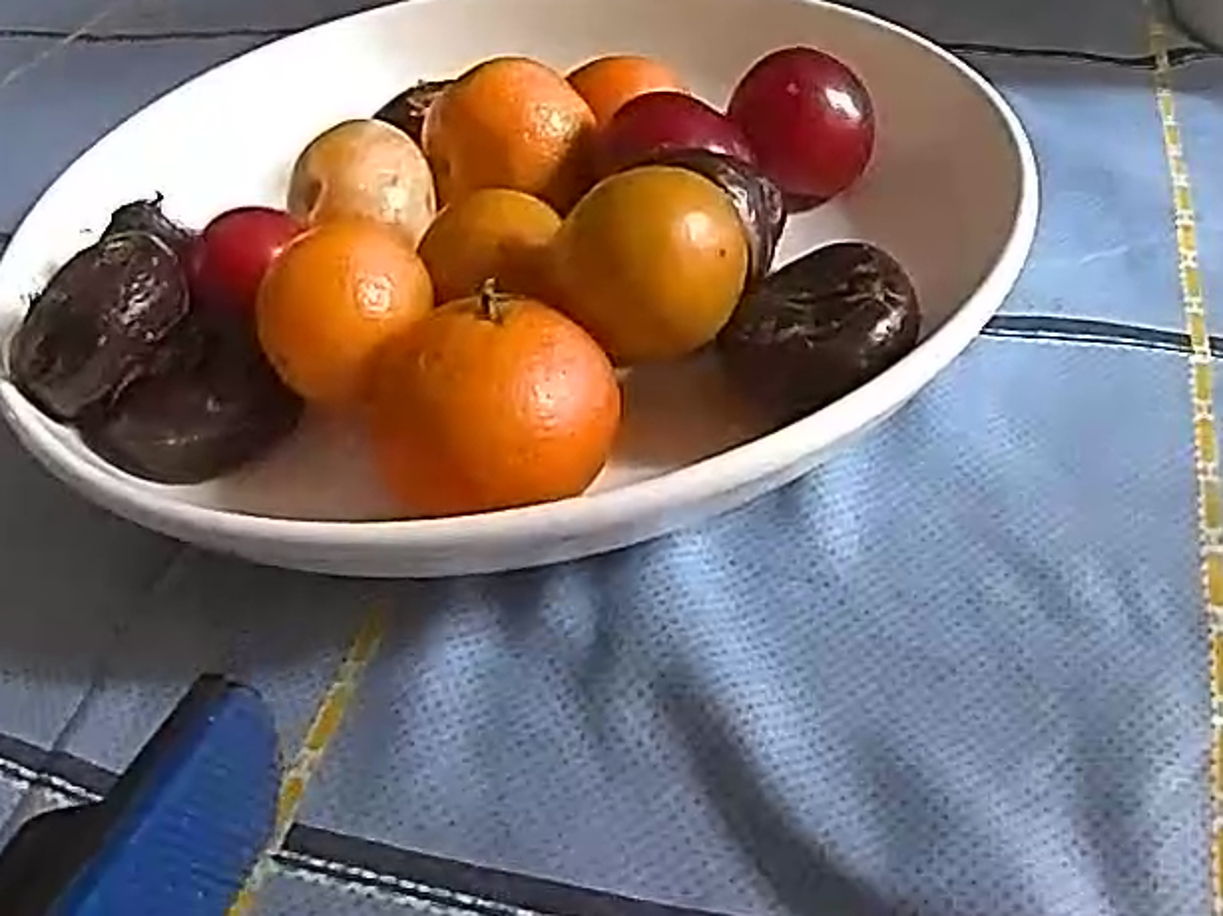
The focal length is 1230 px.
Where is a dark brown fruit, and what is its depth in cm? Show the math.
Pixel: (825, 323)
Opposite edges: (731, 376), (907, 279)
Span in pixels = sqrt((907 - 731)**2 + (376 - 279)**2) = 201 px
Real span ~ 3.9 cm
Distance from the camera = focal length * real span / span in pixels = 1230 * 3.9 / 201 = 23.9 cm
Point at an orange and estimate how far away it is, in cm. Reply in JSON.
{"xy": [492, 405], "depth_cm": 20.4}
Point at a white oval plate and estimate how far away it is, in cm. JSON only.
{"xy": [947, 198], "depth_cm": 29.7}
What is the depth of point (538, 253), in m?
0.242
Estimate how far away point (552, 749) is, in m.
0.197
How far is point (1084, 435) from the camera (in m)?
0.256
